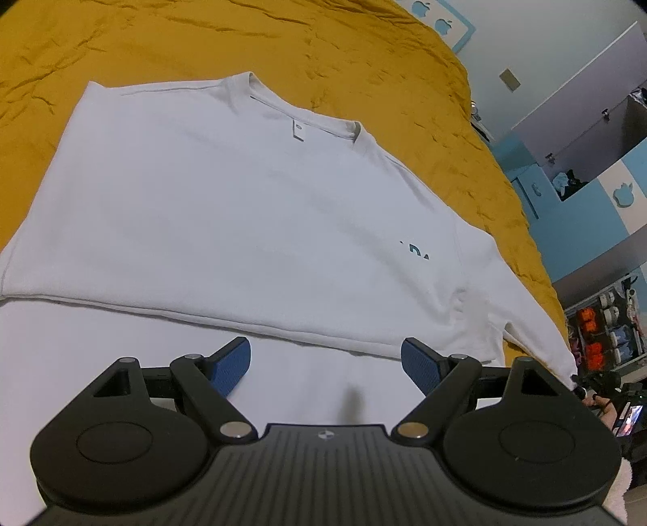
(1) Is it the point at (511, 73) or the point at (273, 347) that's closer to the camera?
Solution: The point at (273, 347), by the look of it.
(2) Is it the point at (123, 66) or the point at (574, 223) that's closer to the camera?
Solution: The point at (123, 66), by the look of it.
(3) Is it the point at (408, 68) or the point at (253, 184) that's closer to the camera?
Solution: The point at (253, 184), by the look of it.
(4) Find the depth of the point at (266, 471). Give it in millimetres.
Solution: About 51 mm from the camera.
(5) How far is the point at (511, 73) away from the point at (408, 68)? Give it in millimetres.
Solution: Roughly 1192 mm.
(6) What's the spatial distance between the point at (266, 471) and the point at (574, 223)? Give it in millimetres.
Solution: Estimated: 1930 mm.
